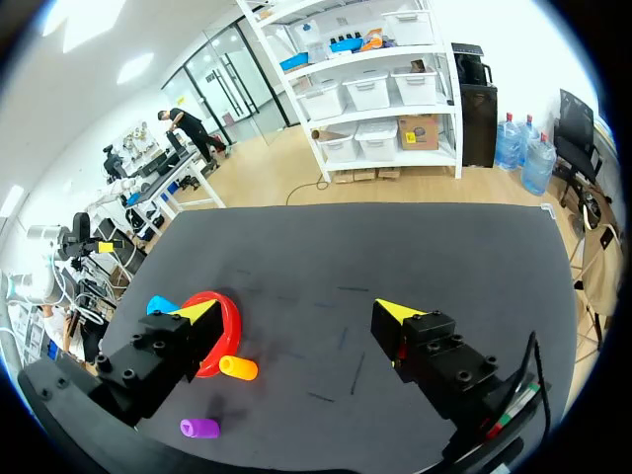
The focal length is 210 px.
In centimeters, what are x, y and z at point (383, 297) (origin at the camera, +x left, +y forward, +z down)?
(-10.7, 25.8, 9.0)

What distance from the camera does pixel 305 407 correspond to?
19.2cm

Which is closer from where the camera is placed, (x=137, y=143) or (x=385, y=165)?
(x=385, y=165)

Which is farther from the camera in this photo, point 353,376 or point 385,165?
point 385,165

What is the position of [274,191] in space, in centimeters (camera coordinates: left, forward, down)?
(29.6, 201.6, -39.1)

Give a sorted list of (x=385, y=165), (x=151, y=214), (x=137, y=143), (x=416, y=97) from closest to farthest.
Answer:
(x=416, y=97)
(x=385, y=165)
(x=151, y=214)
(x=137, y=143)

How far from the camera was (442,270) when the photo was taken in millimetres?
243

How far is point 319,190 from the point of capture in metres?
1.720

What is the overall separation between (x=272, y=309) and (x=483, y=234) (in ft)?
1.194

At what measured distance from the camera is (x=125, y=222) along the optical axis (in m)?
2.614

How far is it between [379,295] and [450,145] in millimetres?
1537

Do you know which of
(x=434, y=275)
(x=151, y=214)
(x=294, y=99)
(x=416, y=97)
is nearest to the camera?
(x=434, y=275)

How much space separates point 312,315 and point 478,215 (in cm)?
32.1

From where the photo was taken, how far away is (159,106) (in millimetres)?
3180

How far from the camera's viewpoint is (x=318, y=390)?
0.204 metres

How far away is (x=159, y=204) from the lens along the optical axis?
154.9 cm

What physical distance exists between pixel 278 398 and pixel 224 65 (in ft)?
14.439

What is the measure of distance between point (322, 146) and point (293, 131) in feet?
6.063

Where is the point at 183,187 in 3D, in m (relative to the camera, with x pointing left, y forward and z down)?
(2.405, 3.597, -0.871)

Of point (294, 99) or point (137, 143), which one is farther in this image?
point (137, 143)

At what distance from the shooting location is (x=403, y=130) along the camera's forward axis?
1233 millimetres

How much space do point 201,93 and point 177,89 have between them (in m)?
0.741

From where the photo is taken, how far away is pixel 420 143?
4.085 feet
